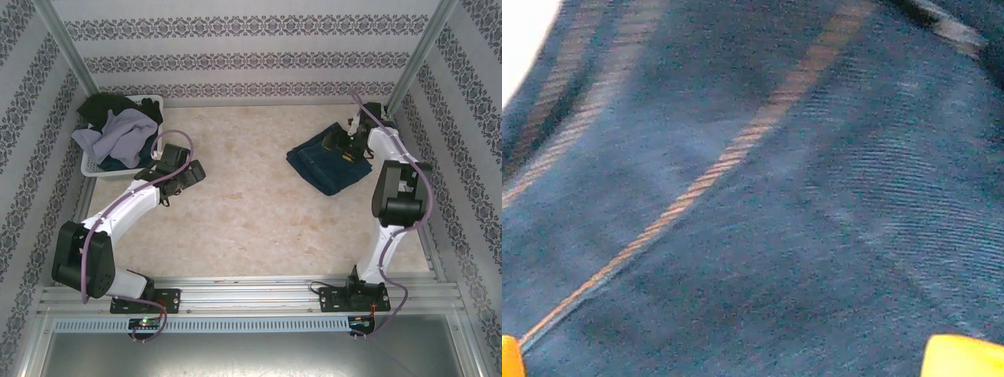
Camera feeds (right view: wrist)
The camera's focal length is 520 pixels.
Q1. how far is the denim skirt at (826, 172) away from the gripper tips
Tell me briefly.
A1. My estimate: 8.3cm.

